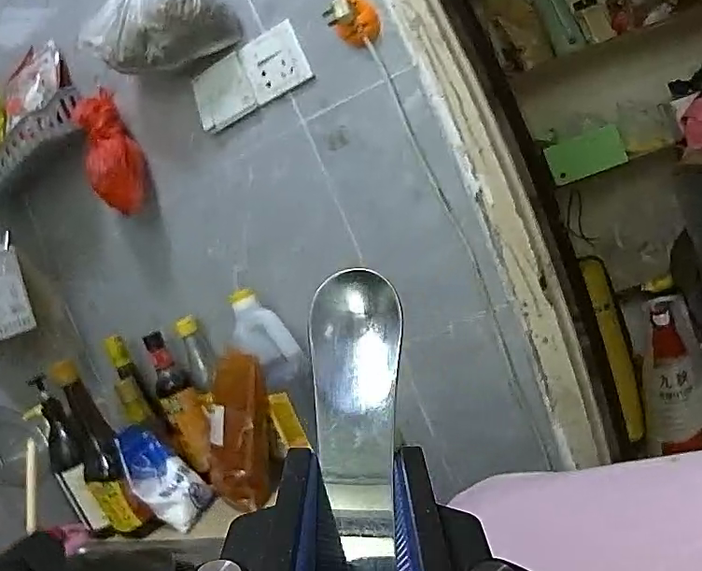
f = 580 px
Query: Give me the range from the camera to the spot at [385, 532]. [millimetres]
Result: 110
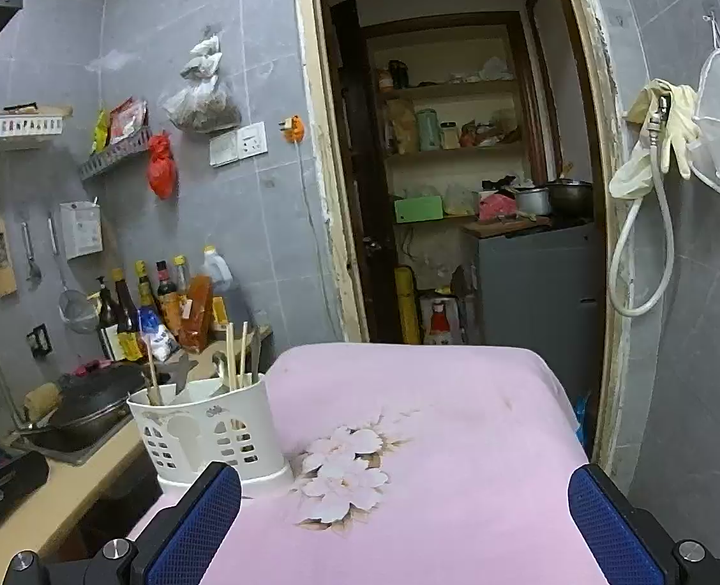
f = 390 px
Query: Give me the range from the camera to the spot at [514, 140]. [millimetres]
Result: 1971
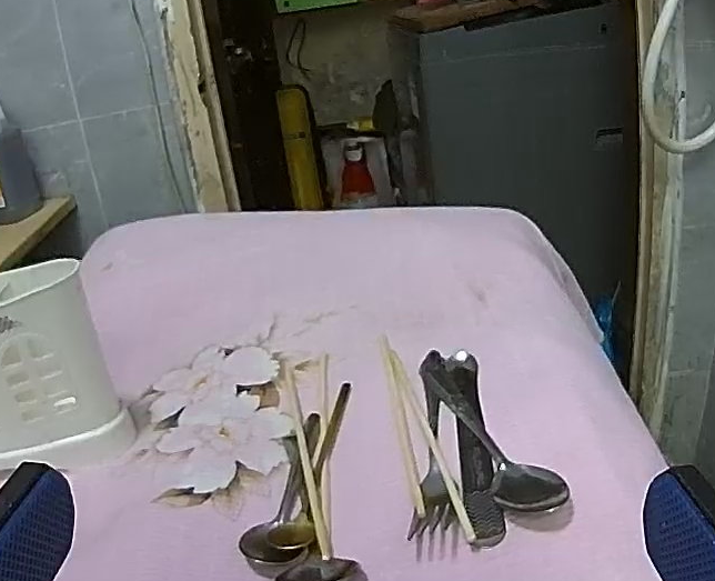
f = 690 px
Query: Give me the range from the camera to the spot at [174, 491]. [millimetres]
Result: 395
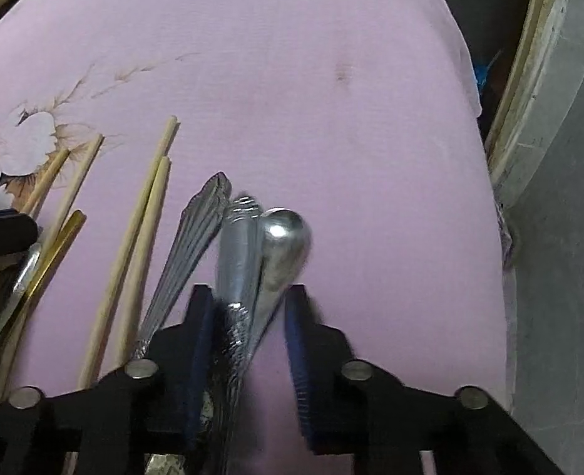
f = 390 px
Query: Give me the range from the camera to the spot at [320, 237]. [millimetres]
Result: 148
